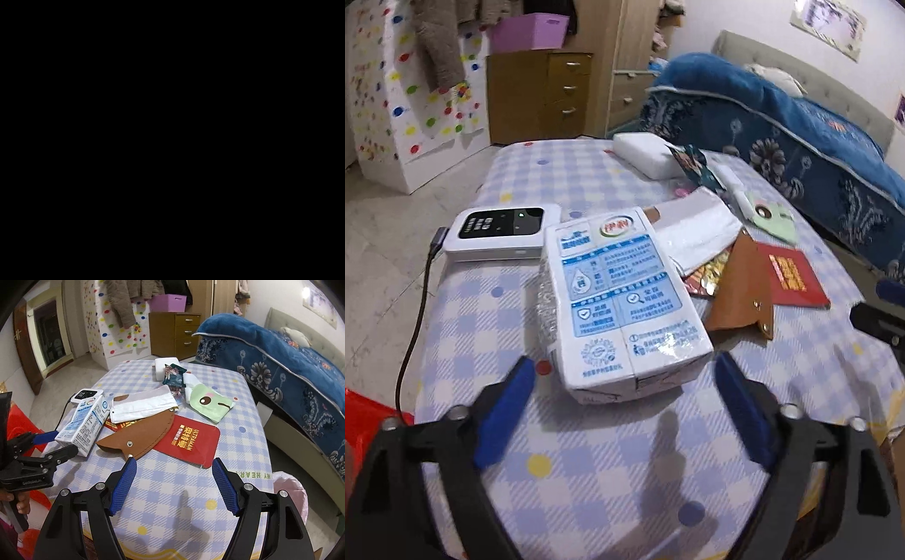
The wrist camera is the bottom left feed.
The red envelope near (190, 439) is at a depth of 206 millimetres.
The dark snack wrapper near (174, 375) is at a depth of 285 millimetres.
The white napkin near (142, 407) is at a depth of 234 millimetres.
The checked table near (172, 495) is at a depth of 154 millimetres.
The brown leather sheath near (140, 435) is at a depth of 197 millimetres.
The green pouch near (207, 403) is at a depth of 254 millimetres.
